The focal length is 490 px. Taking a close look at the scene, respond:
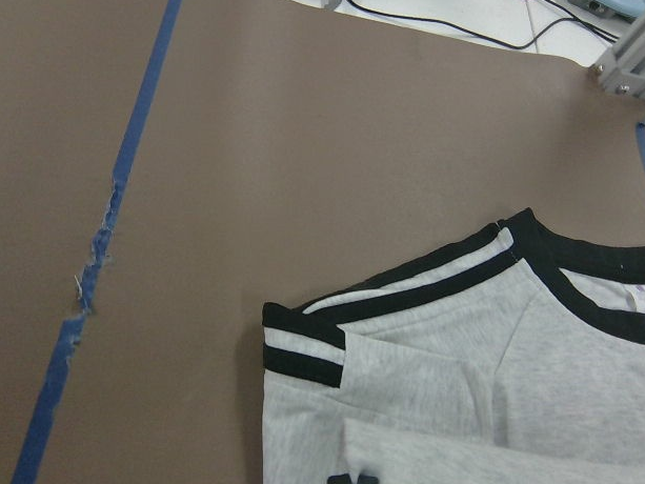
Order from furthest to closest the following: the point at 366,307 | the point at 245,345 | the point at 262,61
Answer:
the point at 262,61
the point at 366,307
the point at 245,345

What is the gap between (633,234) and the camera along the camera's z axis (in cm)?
36.9

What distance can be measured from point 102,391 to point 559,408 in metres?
0.254

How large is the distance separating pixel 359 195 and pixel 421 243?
5.3 cm

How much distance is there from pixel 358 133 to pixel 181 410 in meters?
0.222

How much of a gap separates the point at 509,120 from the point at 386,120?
0.107 meters

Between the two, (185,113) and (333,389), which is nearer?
(333,389)

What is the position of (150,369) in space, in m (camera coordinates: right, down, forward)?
(-0.090, 0.067, 0.255)

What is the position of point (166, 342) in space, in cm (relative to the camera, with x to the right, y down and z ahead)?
(-8.4, 5.4, 26.3)

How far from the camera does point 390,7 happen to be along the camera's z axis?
0.605 metres

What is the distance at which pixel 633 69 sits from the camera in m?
0.417

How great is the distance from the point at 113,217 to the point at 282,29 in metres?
0.208

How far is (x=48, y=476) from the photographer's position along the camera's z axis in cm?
22.4

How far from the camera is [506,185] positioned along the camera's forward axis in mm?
365

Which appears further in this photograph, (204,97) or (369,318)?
(204,97)

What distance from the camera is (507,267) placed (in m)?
0.329

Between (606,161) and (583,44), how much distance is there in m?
0.339

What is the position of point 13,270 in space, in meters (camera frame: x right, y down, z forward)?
(-0.168, 0.016, 0.264)

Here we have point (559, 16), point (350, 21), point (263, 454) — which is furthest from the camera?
point (559, 16)

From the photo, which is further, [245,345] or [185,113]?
[185,113]

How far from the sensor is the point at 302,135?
0.348 metres

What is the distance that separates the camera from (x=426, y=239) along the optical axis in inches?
12.95

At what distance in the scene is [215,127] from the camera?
1.098 ft
